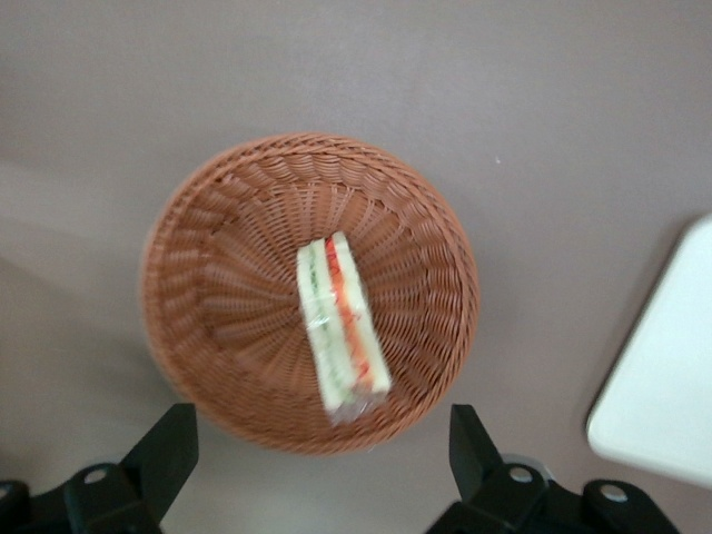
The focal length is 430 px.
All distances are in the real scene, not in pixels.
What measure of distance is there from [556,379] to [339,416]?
0.847 ft

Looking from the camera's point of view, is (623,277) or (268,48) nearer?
(268,48)

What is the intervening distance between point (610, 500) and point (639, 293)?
1.290 ft

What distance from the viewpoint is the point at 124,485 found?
0.103 m

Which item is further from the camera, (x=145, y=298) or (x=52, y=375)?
(x=52, y=375)

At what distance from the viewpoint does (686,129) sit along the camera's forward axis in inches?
14.84

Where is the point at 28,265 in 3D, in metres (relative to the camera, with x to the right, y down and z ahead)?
(-0.327, -0.007, 0.423)

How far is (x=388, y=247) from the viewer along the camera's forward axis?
0.397 meters

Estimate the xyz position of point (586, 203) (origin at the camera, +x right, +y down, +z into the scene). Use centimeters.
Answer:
(21.0, -6.4, 39.6)

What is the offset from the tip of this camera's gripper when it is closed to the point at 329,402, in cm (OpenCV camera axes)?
(-0.8, 3.9, 14.1)

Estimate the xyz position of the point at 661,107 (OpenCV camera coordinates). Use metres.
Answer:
(0.262, -0.144, 0.372)

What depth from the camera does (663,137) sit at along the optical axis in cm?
37.9

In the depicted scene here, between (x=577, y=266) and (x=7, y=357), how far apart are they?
589 millimetres

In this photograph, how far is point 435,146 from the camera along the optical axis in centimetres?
38.5

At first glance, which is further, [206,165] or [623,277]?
[623,277]

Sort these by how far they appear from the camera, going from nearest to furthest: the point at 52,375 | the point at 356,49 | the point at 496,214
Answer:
the point at 356,49, the point at 496,214, the point at 52,375

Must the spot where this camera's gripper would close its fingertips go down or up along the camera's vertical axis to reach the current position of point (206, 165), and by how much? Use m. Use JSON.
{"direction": "up", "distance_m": 0.138}

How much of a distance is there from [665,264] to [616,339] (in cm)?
8.6

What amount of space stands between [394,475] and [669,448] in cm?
29.7

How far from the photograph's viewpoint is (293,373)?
17.07 inches

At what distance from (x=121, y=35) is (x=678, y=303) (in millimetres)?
564

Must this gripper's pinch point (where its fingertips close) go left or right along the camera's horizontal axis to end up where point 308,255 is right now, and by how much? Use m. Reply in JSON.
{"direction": "left", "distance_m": 0.032}

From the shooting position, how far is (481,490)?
0.101m

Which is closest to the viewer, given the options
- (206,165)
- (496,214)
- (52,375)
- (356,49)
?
(206,165)

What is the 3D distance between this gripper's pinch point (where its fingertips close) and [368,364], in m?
0.155

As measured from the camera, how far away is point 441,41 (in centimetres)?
36.2

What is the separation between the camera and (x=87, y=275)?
1.393 ft
